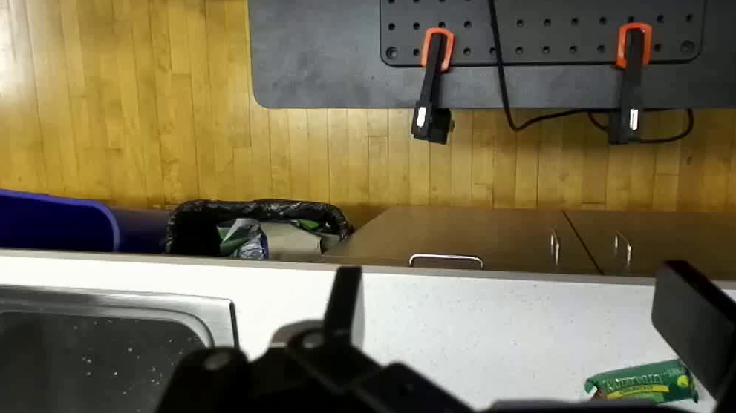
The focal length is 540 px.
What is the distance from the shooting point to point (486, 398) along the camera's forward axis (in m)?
0.638

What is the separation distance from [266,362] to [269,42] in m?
0.557

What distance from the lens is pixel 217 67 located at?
64.75 inches

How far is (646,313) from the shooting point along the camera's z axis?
590mm

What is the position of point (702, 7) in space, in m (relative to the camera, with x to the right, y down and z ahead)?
(0.331, -0.197, 0.525)

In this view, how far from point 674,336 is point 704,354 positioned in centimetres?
1.5

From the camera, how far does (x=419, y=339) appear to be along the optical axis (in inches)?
25.56

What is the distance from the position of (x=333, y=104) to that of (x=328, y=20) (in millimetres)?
90

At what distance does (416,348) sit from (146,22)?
56.49 inches

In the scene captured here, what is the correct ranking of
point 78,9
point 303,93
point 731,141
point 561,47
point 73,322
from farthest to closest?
point 78,9 > point 731,141 > point 73,322 > point 303,93 > point 561,47

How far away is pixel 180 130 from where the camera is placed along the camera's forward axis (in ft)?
5.578

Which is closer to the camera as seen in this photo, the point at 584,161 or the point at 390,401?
the point at 390,401

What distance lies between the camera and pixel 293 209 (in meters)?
1.210

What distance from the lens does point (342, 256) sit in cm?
99.0

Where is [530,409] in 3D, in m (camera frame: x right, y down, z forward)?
(0.029, 0.036, 0.094)

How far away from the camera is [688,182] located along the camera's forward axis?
4.508 feet

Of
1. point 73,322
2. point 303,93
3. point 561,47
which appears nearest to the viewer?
point 561,47

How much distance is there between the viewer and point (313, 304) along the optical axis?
26.62 inches

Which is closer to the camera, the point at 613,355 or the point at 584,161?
the point at 613,355

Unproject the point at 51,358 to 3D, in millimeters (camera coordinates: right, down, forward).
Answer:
(-443, 215, 791)

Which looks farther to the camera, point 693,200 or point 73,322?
point 693,200

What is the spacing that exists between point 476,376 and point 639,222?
0.748 m

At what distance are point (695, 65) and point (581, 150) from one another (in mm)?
924
